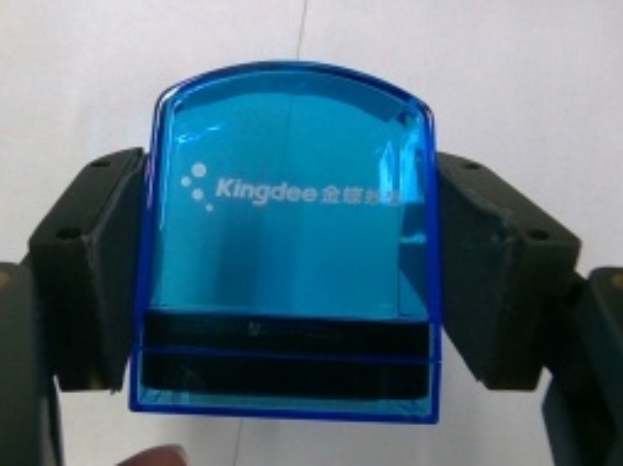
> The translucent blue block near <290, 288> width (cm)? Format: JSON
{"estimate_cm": 4.7}
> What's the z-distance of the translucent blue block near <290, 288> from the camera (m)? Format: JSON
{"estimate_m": 0.083}
